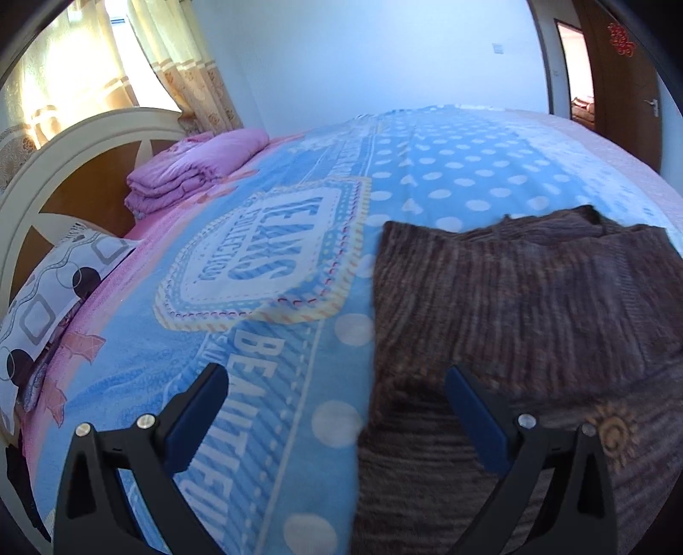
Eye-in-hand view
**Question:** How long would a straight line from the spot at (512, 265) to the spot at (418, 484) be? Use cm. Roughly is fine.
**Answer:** 18 cm

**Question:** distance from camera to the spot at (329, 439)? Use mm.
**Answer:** 134 mm

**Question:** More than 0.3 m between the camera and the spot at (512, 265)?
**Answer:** no

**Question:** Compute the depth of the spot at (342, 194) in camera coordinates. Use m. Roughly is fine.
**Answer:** 0.36 m

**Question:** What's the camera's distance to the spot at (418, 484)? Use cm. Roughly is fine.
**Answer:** 10 cm

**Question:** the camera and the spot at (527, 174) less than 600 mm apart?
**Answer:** yes

